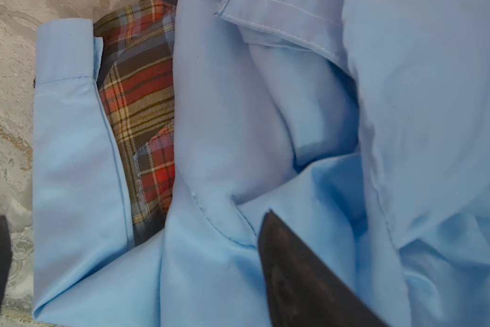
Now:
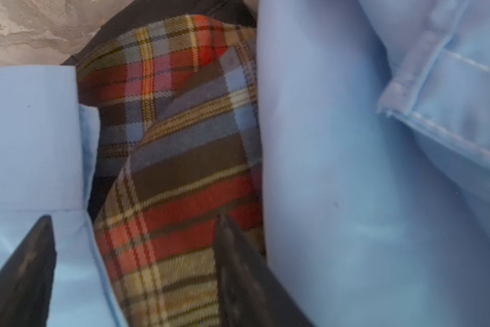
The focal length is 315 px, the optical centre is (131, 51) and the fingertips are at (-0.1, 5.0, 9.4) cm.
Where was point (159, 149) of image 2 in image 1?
[130, 53]
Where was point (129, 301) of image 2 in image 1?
[113, 125]
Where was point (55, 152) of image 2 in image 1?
[80, 53]
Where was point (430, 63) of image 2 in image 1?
out of view
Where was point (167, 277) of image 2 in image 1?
[131, 110]
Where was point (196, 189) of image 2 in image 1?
[146, 68]
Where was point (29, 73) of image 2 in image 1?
[71, 22]
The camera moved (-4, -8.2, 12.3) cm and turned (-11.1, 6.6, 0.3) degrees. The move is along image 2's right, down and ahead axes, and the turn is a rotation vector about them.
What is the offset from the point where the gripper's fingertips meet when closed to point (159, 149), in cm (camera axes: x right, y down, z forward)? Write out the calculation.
Same point in image 1: (130, 53)
Lens distortion: small
Corrected for the turn = (130, 53) rotated by (11.1, -6.6, -0.3) degrees = (93, -9)
Parallax in y = -9 − 149 = -158 px
Pixels from centre = -9 − 51 = -60 px
Depth = (focal length × move down − pixels from centre × move ahead) ÷ parallax = (315 × (-8.2) − (-60) × 12.3) ÷ (-158) = (-2583 − (-738)) ÷ (-158) = -1845 ÷ (-158) = 11.7 cm
Right of the camera ≈ 1.0 cm
Down from the camera ≈ 3.4 cm
Offset = (right, down, depth) − fingertips = (1.0, 3.4, 11.7) − (-0.1, 5.0, 9.4) = (1.1, -1.6, 2.3) cm
If I closed now, would that point be between the fingertips? no
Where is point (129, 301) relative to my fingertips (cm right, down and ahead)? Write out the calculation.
Same point in image 1: (113, 125)
Lens distortion: small
Corrected for the turn = (113, 125) rotated by (11.1, -6.6, -0.3) degrees = (77, 63)
Parallax in y = 63 − 301 = -238 px
Pixels from centre = 63 − 51 = 12 px
Depth = (focal length × move down − pixels from centre × move ahead) ÷ parallax = (315 × (-8.2) − 12 × 12.3) ÷ (-238) = (-2583 − 147.6) ÷ (-238) = -2730.6 ÷ (-238) = 11.5 cm
Right of the camera ≈ -0.1 cm
Down from the camera ≈ 8.5 cm
Offset = (right, down, depth) − fingertips = (-0.1, 8.5, 11.5) − (-0.1, 5.0, 9.4) = (0.0, 3.5, 2.1) cm
If I closed now, would that point be between the fingertips? no
